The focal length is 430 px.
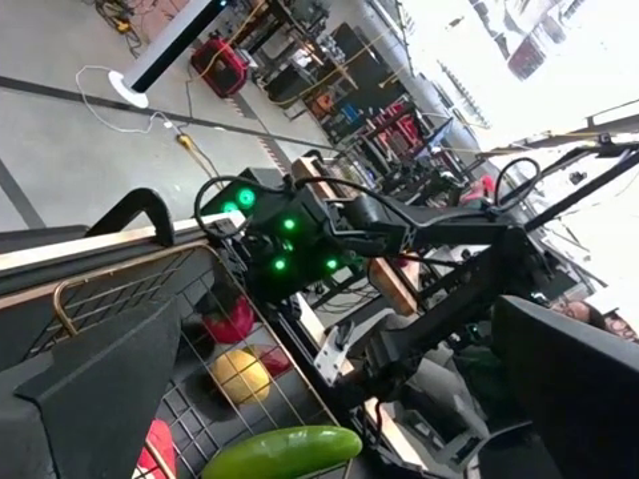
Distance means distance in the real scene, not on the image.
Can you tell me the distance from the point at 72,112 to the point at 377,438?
2.181 m

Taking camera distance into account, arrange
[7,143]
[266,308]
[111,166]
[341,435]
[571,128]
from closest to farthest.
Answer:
[341,435] → [266,308] → [7,143] → [111,166] → [571,128]

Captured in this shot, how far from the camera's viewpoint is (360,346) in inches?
33.42

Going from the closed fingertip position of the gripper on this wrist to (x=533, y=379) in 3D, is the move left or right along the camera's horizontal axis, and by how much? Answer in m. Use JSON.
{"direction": "right", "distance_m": 0.040}

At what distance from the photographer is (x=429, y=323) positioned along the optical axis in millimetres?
682

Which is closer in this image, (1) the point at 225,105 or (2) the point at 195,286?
(2) the point at 195,286

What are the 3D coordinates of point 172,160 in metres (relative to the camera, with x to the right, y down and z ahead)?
(-0.929, -0.500, 2.682)

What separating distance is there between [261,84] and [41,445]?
5543mm

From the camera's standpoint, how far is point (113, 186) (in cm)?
204.0

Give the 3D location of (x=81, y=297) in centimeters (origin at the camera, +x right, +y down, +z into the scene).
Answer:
(-25.3, 6.2, 44.6)

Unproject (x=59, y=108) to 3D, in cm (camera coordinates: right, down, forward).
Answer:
(-128.2, -64.6, 206.0)

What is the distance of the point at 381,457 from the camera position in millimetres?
724

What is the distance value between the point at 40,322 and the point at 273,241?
10.72 inches

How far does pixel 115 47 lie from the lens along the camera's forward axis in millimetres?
3015

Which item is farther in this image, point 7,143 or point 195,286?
point 7,143

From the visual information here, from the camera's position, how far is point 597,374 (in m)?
0.075

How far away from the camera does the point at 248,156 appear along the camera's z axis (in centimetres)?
381.3

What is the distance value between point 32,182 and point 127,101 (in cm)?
120.8

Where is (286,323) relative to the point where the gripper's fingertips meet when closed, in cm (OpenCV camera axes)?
(-6.3, 12.7, 63.9)

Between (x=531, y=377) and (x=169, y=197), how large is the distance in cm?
248.4

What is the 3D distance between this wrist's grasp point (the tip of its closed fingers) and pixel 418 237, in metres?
0.440

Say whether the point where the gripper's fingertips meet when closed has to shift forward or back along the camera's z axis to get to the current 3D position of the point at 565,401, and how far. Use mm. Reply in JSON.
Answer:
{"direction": "back", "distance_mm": 27}

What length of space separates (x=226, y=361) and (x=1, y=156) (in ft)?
5.274

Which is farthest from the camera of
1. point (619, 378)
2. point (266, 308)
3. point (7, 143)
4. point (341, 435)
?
point (7, 143)

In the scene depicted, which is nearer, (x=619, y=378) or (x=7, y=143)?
(x=619, y=378)

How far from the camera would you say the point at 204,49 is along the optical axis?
4007 mm

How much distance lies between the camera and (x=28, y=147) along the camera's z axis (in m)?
1.740
